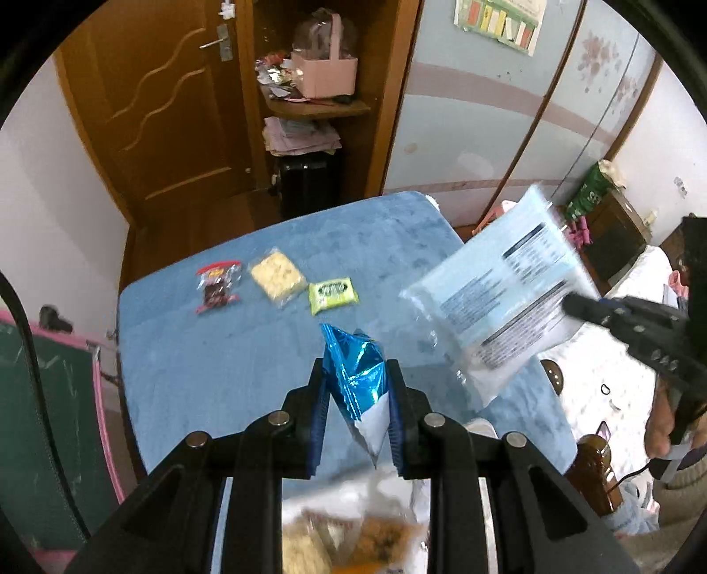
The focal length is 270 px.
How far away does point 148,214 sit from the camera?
4.015 feet

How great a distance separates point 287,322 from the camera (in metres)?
0.395

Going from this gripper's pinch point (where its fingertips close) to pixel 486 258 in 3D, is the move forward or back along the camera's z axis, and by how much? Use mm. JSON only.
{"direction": "forward", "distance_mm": 27}

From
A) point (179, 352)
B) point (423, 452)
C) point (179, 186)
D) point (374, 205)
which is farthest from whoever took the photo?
point (179, 186)

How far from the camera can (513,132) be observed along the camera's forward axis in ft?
2.865

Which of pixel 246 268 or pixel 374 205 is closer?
pixel 246 268

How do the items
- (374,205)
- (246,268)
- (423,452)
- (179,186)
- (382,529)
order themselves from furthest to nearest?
(179,186) → (374,205) → (246,268) → (382,529) → (423,452)

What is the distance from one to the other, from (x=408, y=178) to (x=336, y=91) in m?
0.448

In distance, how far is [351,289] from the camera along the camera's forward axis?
41.3 centimetres

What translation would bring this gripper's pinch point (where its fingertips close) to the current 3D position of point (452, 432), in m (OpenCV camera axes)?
(0.029, 0.002, -0.064)

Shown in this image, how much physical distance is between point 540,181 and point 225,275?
1.798m

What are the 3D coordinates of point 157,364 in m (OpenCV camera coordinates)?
(-0.302, 0.101, 0.338)

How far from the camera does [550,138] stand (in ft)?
3.096

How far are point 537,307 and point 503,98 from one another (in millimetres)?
1048

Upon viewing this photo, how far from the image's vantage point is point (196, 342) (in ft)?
1.194

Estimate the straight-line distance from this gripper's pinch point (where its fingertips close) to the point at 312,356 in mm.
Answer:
253

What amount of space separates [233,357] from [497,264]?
0.350 metres

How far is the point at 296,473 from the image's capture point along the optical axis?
66 mm

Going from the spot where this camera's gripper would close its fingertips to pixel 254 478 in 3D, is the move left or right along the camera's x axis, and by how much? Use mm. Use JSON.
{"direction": "left", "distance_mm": 23}

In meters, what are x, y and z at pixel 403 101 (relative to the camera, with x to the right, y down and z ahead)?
(0.159, -0.603, 0.653)

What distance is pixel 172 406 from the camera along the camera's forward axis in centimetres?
31.4

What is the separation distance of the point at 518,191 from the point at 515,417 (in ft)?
4.887

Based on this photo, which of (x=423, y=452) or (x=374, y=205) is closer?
(x=423, y=452)

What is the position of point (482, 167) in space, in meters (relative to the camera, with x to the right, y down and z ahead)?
(0.612, -0.617, 1.052)

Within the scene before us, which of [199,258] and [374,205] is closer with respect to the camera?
[199,258]

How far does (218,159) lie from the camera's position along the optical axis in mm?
1189

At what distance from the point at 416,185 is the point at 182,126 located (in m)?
1.142
